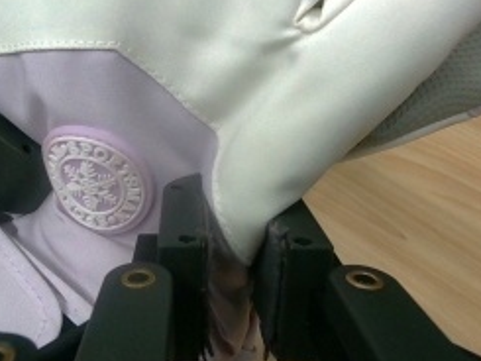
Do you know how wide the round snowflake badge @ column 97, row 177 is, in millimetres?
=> I'd estimate 28 millimetres.
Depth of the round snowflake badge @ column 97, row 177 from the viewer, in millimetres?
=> Approximately 94 millimetres.
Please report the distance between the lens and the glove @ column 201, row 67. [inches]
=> Close to 3.4 inches.
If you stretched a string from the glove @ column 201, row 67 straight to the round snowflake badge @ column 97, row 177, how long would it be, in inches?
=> Close to 1.3 inches.
